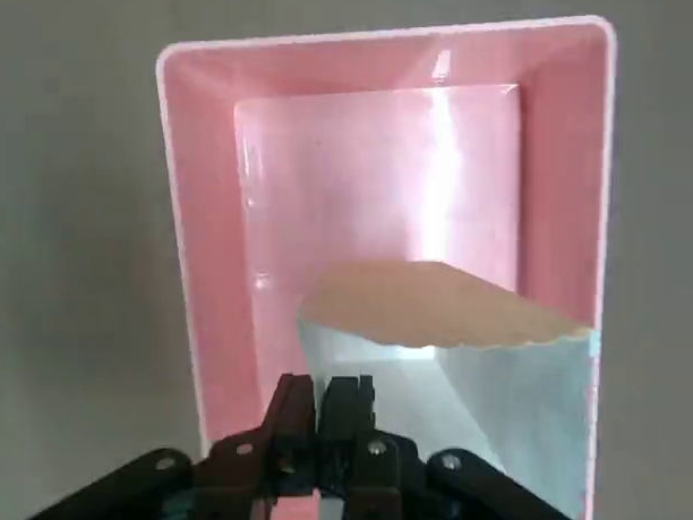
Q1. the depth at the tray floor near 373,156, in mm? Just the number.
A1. 332

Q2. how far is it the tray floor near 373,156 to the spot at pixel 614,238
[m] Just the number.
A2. 0.197

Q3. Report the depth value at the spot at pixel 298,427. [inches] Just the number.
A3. 4.4

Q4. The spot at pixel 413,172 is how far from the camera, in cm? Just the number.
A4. 33.2

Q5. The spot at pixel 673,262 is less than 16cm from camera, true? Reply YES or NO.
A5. NO.

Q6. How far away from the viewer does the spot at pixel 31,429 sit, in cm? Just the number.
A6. 38.6

